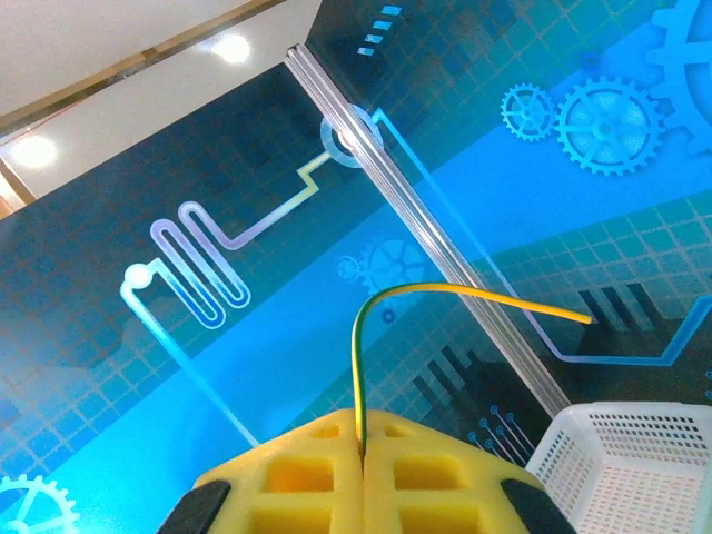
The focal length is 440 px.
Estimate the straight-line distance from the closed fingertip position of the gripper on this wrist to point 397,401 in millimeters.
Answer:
760

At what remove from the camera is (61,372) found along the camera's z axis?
2.095 ft

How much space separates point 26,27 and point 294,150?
5.980ft

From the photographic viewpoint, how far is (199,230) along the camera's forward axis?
0.737 metres

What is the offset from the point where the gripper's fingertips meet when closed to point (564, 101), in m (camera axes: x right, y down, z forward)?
(0.254, -0.244, 0.439)

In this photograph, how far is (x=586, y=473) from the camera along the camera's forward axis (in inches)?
29.24

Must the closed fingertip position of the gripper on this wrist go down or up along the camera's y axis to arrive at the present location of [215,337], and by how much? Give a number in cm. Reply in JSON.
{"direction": "down", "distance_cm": 7.5}

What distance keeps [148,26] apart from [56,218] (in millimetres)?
2052

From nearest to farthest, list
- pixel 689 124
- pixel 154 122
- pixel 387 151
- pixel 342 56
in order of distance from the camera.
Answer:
pixel 689 124, pixel 342 56, pixel 387 151, pixel 154 122

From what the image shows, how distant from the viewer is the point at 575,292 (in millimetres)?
715

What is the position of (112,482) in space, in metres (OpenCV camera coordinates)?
(-0.364, 0.313, 0.641)

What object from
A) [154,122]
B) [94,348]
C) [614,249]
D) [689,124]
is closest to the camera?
[689,124]

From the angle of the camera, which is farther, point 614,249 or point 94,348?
point 94,348

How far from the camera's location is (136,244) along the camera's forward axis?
69.8cm

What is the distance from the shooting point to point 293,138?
81.9cm

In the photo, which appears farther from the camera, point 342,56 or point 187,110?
point 187,110

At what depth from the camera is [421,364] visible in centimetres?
85.0

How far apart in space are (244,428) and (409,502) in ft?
2.370

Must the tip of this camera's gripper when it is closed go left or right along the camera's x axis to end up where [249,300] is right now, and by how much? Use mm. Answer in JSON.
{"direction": "left", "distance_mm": 187}

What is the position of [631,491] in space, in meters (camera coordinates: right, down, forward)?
(0.431, 0.346, 0.679)

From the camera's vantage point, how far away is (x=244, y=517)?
0.057 metres

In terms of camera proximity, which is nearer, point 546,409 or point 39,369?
point 39,369

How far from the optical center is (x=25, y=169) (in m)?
2.148

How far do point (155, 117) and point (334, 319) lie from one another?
216.4 centimetres

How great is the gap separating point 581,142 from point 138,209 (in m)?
0.664

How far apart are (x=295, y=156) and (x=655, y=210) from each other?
580 mm

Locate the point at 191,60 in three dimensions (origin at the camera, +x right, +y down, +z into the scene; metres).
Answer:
(-0.968, -1.232, 2.523)
